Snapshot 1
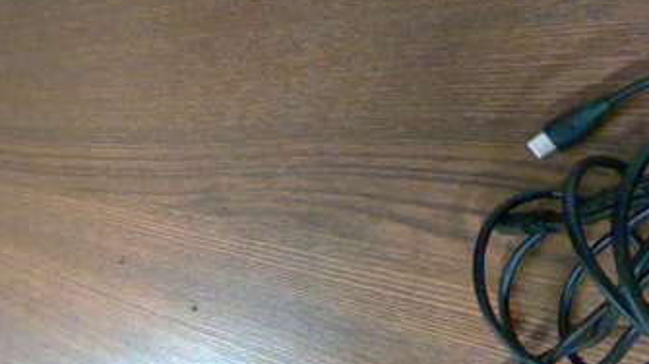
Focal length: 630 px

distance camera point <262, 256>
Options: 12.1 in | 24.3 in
12.1 in

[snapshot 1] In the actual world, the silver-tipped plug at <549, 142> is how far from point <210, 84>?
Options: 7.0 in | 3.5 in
7.0 in

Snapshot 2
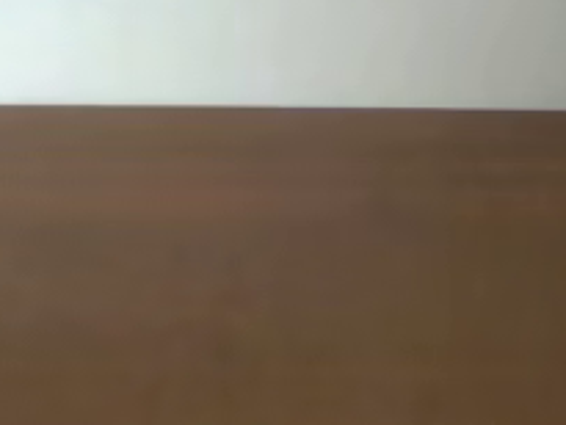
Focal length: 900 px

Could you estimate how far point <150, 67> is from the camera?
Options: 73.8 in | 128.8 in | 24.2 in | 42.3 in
24.2 in

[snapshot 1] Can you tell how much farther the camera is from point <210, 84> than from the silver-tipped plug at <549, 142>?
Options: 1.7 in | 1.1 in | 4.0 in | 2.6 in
4.0 in

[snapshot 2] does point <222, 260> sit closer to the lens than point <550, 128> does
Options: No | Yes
Yes

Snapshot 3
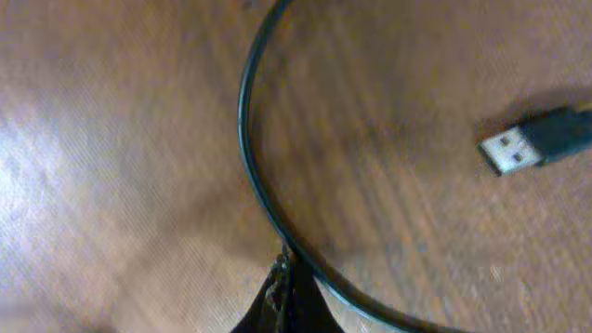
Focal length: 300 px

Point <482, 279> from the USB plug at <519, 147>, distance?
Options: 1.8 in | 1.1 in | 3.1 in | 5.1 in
1.8 in

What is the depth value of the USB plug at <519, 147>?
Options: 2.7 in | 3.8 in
3.8 in

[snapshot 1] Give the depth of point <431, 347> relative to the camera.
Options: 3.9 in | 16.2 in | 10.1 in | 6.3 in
10.1 in

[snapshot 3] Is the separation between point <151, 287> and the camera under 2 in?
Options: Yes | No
No

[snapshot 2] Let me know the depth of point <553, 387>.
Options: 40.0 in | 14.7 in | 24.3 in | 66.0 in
14.7 in

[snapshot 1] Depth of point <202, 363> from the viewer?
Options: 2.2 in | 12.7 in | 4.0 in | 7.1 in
12.7 in

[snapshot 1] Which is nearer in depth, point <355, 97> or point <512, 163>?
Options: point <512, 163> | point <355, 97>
point <512, 163>

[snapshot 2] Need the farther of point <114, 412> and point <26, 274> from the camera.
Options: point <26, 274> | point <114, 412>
point <26, 274>

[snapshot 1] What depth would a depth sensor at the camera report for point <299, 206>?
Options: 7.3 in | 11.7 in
11.7 in

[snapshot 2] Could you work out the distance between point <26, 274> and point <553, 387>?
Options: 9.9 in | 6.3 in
9.9 in

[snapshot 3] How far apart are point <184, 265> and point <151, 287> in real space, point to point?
0.5 in

